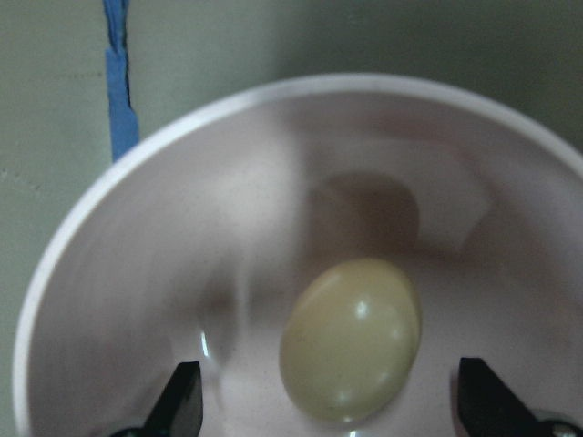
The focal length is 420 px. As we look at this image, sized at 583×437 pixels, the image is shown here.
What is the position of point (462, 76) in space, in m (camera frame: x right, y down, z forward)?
(0.060, -0.051, 0.151)

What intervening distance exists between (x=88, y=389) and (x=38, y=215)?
79 mm

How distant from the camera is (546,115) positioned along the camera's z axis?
155mm

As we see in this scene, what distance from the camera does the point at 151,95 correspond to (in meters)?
0.15

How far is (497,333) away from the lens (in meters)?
0.15

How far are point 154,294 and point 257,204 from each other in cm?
4.5

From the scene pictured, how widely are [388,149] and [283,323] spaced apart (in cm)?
7.6

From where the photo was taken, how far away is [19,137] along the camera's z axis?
5.88 inches

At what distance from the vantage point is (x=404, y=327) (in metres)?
0.13

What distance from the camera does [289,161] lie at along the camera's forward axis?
0.14 metres

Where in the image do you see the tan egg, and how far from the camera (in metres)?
[351, 337], 0.134 metres

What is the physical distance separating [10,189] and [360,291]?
130mm

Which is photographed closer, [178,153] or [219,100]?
[178,153]

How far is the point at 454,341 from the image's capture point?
6.17 inches

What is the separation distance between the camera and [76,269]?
9.8 centimetres

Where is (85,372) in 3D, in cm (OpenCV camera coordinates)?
(-5.2, 3.8, 10.6)

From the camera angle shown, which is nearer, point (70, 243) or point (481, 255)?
point (70, 243)
